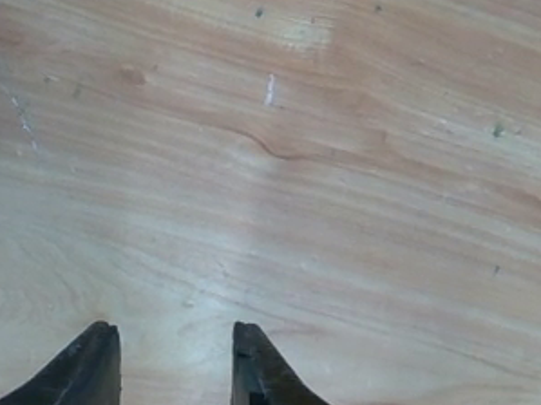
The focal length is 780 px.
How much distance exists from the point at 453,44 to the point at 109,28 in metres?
0.131

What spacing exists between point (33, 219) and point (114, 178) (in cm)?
3.3

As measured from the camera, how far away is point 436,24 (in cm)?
30.8

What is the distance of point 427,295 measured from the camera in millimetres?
307

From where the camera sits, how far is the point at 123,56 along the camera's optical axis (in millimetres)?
281

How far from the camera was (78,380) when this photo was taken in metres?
0.106

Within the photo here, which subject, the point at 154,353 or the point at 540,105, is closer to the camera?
the point at 154,353

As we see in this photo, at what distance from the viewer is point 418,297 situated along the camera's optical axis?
12.04 inches

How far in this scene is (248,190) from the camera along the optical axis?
0.956 feet

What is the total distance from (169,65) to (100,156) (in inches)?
1.63

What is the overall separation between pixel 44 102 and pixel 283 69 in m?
0.088

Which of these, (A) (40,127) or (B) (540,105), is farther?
(B) (540,105)

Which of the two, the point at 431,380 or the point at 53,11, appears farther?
the point at 431,380

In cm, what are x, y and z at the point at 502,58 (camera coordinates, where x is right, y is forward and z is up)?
(8.9, 31.4, 5.5)

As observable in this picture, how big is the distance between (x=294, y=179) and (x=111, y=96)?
74 mm

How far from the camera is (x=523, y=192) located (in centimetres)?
31.5

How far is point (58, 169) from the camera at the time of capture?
0.906 feet

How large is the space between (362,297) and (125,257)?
3.61 inches

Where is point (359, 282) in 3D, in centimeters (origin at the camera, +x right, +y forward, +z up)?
(3.3, 30.1, -3.1)

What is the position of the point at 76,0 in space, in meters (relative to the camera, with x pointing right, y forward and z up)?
(-0.070, 0.278, 0.072)

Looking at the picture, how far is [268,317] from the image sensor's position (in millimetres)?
293
